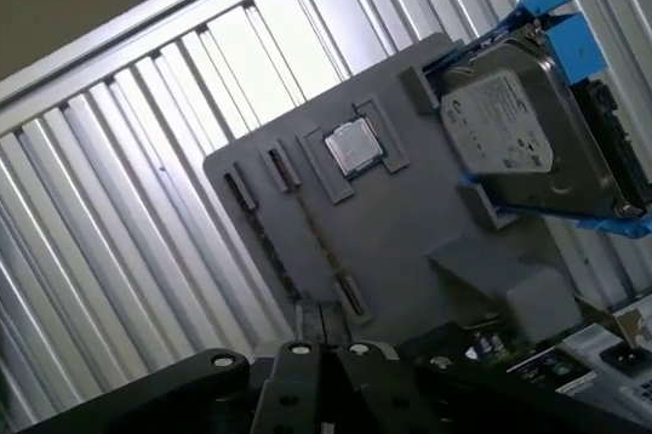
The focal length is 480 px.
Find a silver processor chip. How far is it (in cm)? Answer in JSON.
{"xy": [352, 143], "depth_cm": 34.3}
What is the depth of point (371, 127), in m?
0.344
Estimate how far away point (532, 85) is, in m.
0.226
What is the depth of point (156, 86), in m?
0.360
